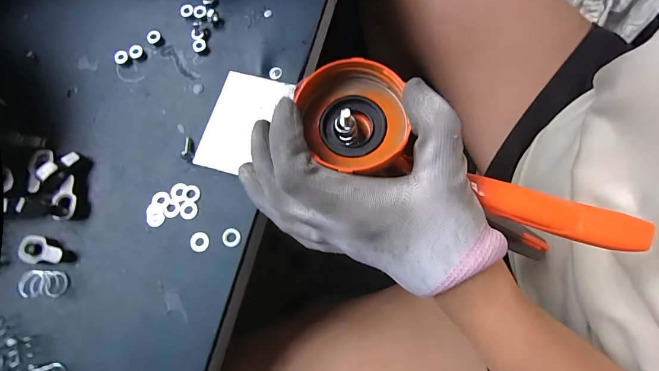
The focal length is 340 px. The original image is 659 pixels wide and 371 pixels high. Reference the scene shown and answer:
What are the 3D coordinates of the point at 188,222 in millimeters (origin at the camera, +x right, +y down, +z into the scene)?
(-95, 25, 232)

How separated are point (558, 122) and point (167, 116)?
1.143 feet

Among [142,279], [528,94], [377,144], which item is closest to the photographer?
[377,144]

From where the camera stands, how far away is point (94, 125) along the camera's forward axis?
0.838ft

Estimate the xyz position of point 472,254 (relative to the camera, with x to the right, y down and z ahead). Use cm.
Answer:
(7.1, 3.4, 17.1)

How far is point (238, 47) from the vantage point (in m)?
0.267

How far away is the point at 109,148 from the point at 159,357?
0.148 meters

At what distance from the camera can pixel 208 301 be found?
0.220 metres

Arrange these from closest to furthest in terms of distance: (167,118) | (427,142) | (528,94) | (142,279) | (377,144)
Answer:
1. (427,142)
2. (377,144)
3. (142,279)
4. (167,118)
5. (528,94)

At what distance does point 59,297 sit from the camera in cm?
22.5

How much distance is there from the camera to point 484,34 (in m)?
0.357

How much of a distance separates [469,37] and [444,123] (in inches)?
9.91

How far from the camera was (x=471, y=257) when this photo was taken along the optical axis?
0.170 metres

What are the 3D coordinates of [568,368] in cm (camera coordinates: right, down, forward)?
(13.1, 10.0, 18.7)

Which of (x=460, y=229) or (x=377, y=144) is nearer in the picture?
(x=460, y=229)

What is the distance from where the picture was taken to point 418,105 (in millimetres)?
169

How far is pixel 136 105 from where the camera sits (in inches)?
10.18

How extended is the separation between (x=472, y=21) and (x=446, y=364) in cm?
32.9

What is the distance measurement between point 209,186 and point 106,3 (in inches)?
7.31

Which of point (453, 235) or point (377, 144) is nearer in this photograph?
point (453, 235)

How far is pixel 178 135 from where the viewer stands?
248mm

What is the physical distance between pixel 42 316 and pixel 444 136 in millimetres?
271

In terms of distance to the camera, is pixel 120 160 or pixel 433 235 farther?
pixel 120 160
